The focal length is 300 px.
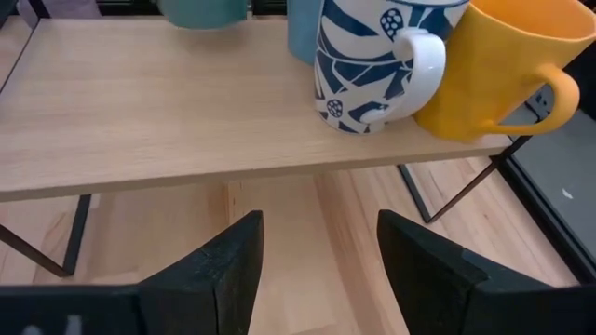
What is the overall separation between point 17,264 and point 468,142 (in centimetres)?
43.3

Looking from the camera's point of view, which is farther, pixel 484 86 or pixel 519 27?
pixel 519 27

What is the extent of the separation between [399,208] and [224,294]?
0.352 m

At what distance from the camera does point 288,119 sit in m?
0.247

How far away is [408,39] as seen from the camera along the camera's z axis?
15.7 centimetres

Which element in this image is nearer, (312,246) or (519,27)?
(519,27)

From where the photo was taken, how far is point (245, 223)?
9.3 centimetres

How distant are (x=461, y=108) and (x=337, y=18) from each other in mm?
118

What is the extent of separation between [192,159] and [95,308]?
0.185 m

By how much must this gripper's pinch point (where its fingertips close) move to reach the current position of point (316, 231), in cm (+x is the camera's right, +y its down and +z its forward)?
(1.3, 5.4, 24.2)

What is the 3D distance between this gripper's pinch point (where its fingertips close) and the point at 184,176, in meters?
0.129

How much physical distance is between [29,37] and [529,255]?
573 millimetres

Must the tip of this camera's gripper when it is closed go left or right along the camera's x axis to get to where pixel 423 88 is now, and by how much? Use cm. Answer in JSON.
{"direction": "right", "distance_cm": 5.7}

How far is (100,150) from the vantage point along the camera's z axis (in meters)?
0.206

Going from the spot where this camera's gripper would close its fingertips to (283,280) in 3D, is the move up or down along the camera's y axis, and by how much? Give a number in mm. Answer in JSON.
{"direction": "down", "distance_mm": 97}

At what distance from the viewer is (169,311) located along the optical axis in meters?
0.042

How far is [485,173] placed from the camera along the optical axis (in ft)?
0.959

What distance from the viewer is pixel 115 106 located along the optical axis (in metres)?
0.231

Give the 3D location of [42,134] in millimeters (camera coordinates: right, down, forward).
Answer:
(-175, -24, 207)

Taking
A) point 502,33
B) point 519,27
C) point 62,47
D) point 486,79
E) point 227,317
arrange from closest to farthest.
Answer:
1. point 227,317
2. point 502,33
3. point 486,79
4. point 519,27
5. point 62,47

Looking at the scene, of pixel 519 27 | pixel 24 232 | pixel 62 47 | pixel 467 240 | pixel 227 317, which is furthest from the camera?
pixel 467 240

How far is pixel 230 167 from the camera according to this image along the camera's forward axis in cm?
21.2

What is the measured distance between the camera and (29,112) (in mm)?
217

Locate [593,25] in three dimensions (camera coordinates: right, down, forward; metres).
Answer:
(0.182, -0.088, 0.184)

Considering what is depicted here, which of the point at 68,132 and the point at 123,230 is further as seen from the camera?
the point at 123,230

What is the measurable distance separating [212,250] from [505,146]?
27.7 centimetres

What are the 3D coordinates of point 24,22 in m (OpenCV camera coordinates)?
(-0.244, -0.132, 0.271)
